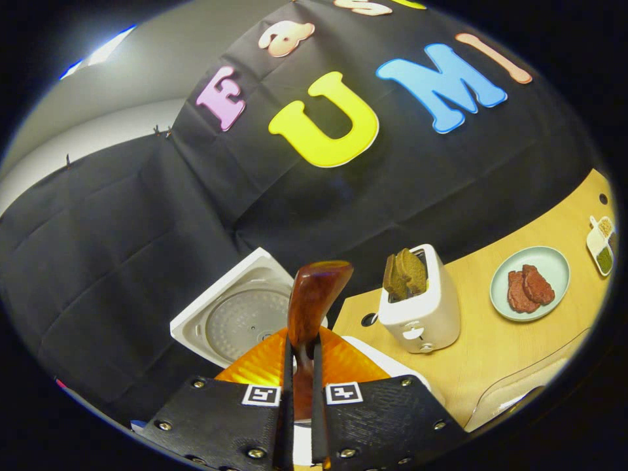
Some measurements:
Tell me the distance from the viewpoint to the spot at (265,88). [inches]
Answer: I'd estimate 21.5 inches.
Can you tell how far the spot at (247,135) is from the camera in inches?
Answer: It's about 26.1 inches away.
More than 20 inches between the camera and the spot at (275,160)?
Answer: Yes.
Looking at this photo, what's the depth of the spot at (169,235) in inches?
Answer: Roughly 34.5 inches.
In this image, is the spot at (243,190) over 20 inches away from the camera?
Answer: Yes.
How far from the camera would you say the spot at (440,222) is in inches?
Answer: Close to 23.5 inches.
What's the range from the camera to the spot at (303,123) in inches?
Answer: It's about 22.9 inches away.
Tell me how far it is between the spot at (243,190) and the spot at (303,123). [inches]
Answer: Somewhere around 15.0 inches.
